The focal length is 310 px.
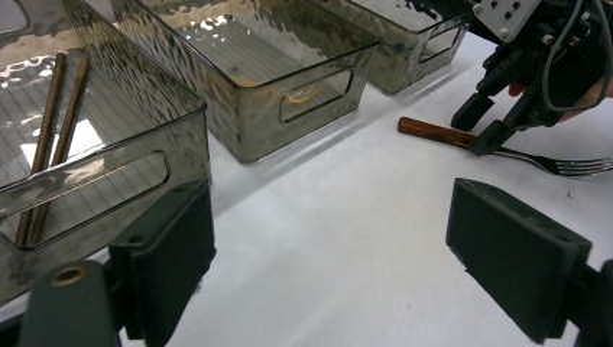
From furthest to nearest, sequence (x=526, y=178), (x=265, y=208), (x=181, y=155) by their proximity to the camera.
(x=526, y=178) → (x=265, y=208) → (x=181, y=155)

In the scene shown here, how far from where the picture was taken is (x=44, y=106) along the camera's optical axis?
0.280 metres

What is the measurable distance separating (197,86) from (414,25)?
33.9 centimetres

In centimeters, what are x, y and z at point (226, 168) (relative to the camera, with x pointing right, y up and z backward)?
(-6.7, 0.5, -26.1)

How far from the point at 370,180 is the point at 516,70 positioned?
0.165 meters

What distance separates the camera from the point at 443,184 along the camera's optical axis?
0.280 m

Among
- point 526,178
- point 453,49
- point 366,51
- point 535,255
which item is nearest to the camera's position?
point 535,255

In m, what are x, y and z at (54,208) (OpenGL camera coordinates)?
(-0.174, -0.024, -0.214)

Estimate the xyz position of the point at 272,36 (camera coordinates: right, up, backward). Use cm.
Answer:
(-4.3, 17.4, -39.8)

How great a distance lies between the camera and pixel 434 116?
13.73 inches

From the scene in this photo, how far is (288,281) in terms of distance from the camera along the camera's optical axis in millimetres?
204

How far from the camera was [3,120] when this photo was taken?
0.860 ft

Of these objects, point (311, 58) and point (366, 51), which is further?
point (311, 58)

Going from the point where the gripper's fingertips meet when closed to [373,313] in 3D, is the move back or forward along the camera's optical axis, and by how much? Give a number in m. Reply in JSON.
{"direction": "forward", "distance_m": 0.083}

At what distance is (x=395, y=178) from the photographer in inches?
10.91

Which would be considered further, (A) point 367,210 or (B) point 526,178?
(B) point 526,178

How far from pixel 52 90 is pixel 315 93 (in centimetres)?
25.1

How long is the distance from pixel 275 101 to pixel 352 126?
0.361 feet

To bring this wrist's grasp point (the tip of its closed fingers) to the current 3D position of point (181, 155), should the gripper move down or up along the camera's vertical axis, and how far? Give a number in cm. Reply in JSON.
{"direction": "up", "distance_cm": 1.9}

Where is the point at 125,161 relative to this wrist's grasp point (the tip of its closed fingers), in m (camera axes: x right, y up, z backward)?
(-0.108, 0.014, -0.056)

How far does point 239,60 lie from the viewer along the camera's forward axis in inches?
14.68

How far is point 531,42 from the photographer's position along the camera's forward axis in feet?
0.827

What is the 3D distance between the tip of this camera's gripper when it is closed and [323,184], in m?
0.149

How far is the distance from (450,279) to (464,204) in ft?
0.502

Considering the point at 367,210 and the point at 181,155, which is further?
the point at 367,210

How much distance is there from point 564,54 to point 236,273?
289 mm

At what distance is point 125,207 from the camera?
191 mm
